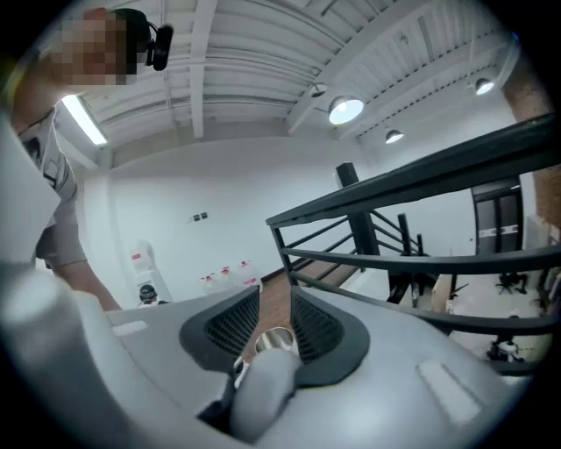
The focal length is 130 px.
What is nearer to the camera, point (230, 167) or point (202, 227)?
point (202, 227)

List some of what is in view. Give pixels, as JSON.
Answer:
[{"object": "rounded grip", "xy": [262, 387]}]

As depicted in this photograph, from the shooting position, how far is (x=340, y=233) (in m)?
3.081

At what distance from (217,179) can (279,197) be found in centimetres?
113.6

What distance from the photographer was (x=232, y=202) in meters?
2.116

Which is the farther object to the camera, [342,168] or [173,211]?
[173,211]

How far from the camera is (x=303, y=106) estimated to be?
200.8 cm

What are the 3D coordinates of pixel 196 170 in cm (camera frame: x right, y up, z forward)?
(-131.5, 83.5, 189.4)

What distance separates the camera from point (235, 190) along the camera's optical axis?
84.44 inches

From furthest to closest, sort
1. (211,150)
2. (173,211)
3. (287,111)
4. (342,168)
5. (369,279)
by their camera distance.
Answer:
(287,111)
(211,150)
(173,211)
(342,168)
(369,279)

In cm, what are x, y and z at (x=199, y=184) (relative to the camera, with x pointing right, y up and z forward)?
(-124.9, 59.5, 191.0)

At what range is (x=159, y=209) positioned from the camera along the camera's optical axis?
5.318ft

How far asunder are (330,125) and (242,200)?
3.407 meters

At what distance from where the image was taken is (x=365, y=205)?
0.303 m

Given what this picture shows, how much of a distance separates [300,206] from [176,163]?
7.525 feet

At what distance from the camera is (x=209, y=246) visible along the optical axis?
191.0 cm

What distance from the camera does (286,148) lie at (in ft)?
8.656

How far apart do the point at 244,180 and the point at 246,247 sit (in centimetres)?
116.2
